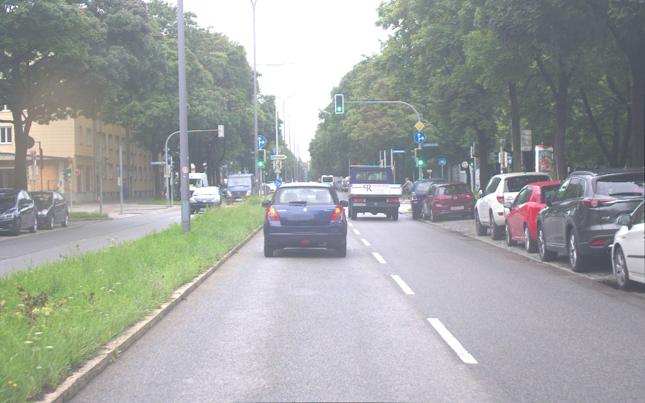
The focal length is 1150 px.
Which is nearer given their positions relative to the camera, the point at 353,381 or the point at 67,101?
the point at 353,381

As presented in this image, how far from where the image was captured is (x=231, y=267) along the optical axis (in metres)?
20.1

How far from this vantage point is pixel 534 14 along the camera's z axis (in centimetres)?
2324

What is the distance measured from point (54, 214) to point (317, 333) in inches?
1332

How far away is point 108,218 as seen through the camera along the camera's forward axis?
54.6 m

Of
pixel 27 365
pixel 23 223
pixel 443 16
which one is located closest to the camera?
pixel 27 365

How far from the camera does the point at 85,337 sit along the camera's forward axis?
8719 mm

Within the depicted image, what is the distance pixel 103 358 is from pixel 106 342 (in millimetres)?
323

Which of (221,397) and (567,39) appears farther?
(567,39)

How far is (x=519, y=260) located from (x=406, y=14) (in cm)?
2641

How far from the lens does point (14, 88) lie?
47600mm

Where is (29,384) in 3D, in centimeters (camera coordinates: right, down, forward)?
(-178, 114, 705)

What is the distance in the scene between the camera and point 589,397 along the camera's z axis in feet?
26.9

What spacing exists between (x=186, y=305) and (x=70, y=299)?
2526mm

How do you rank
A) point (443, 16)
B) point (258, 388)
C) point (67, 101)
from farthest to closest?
point (67, 101)
point (443, 16)
point (258, 388)

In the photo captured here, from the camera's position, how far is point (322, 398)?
26.5 ft

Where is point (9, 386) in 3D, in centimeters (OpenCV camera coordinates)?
(-181, 109, 671)

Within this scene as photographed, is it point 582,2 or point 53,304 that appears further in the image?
point 582,2

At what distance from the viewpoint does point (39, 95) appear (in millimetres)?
57771

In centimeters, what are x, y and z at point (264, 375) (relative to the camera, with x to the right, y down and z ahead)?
(-44, 140, 910)

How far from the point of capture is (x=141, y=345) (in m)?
10.5

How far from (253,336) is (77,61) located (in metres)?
42.6

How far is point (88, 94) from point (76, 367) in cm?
3981
